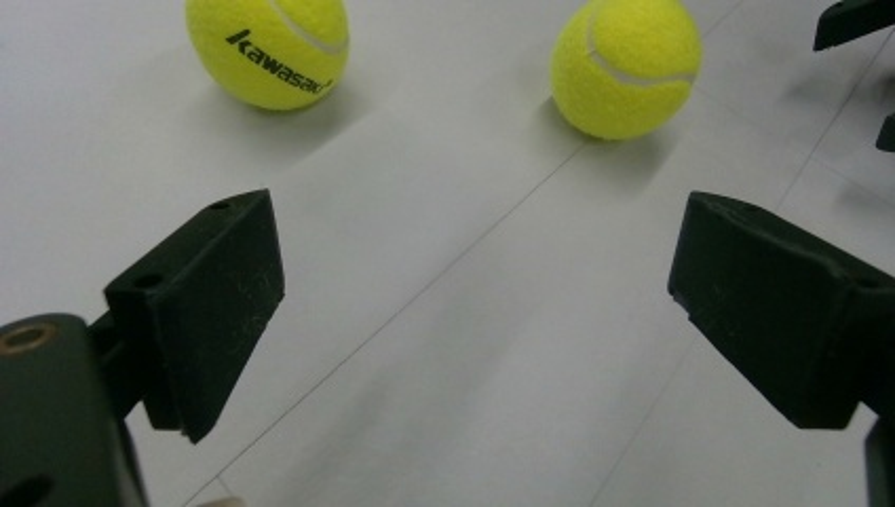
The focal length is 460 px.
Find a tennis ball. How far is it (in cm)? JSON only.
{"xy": [269, 43], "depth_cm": 17.5}
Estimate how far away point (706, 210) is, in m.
0.087
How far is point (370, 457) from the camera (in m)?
0.147
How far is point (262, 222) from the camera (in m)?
0.090
